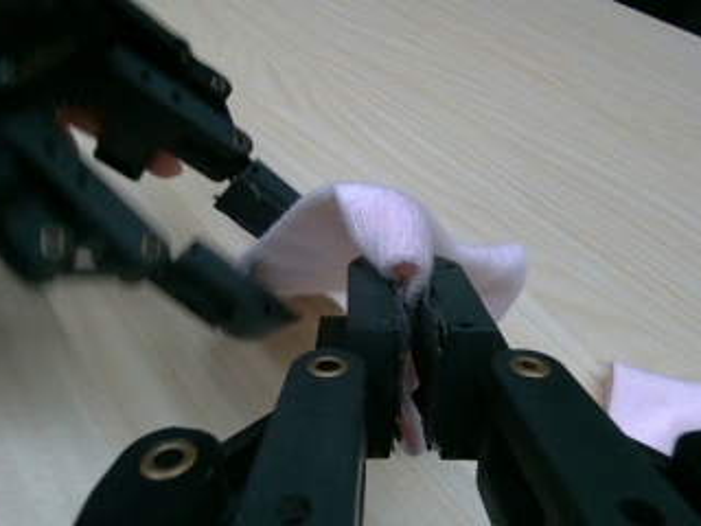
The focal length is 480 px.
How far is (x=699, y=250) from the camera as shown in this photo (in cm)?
26.6

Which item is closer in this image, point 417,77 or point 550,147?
point 550,147

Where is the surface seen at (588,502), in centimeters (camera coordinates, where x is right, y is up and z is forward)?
(2.3, -2.3, 4.5)

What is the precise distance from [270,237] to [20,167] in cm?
6.9

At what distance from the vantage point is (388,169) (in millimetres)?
296

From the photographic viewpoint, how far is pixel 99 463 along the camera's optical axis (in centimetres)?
18.5

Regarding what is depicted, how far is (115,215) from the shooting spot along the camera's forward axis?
0.122m

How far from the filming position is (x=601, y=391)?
0.696 feet

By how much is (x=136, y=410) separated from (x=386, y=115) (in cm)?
24.0

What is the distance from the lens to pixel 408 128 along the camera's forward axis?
32.3 centimetres

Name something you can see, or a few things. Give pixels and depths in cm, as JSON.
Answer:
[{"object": "cloth", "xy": [384, 233], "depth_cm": 9.7}]

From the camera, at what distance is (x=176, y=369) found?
0.689 feet

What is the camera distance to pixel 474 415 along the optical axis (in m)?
0.074

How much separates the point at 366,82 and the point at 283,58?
7.0 cm

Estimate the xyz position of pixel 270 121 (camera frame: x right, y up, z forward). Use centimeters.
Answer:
(-5.3, 9.5, 32.1)

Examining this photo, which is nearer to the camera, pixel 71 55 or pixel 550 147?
pixel 71 55

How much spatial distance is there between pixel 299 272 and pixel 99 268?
59mm

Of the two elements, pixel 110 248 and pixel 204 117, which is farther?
pixel 204 117
